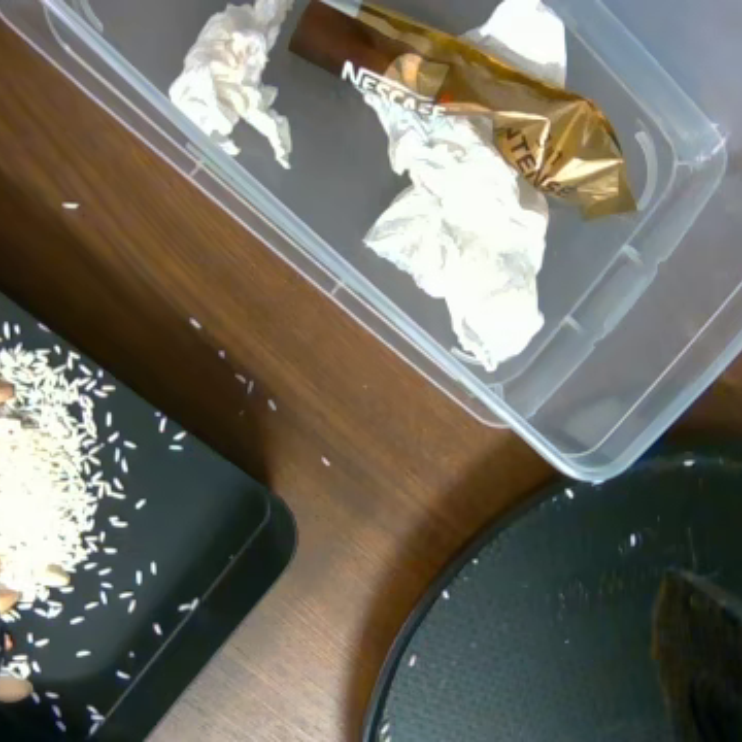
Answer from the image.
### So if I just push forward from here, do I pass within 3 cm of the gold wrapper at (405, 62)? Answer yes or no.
no

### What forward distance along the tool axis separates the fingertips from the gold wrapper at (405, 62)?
9.4 in

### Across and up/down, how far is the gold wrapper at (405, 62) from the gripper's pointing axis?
right 1.2 in / up 2.6 in

